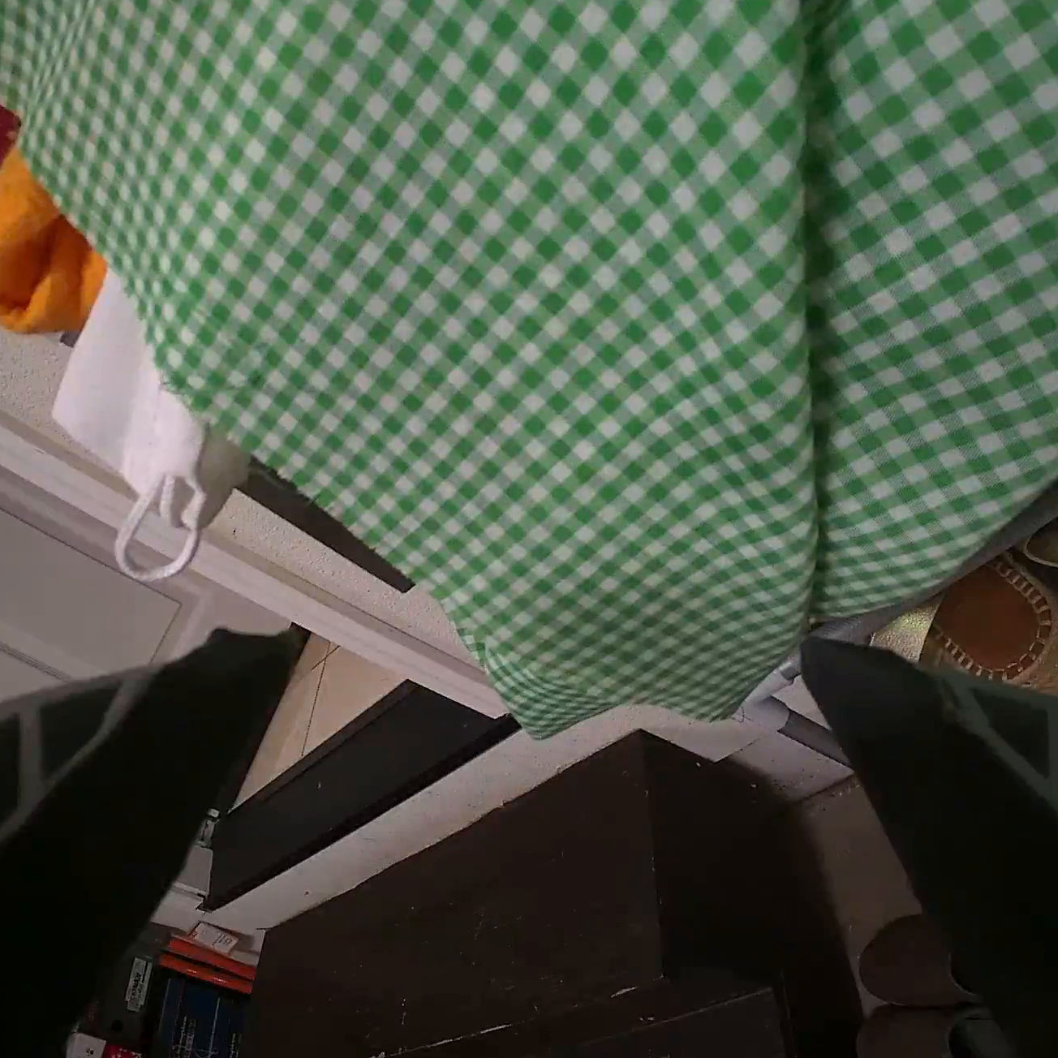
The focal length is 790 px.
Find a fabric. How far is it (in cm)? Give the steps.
Location: (114, 406)
Endpoints: (70, 356), (200, 536)
Apparent span = √((200 − 70)² + (536 − 356)²) = 222 px
Actual span ≈ 5.4 cm
Distance from the camera = focal length × actual span / apparent span = 790 × 5.4 / 222 = 19.2 cm
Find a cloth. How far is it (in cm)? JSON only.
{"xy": [662, 115], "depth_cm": 10.6}
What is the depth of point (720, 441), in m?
0.138
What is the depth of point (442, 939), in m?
0.971
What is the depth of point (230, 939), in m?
1.373
